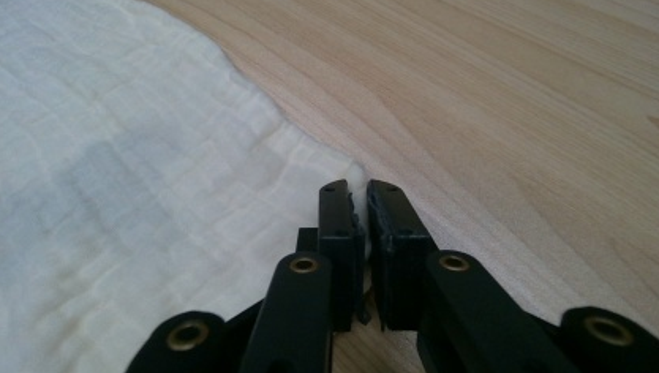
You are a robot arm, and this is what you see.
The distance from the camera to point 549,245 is 4 inches.
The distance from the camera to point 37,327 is 4 inches.
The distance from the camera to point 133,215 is 5 inches.
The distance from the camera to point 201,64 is 6 inches.
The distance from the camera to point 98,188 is 5 inches.
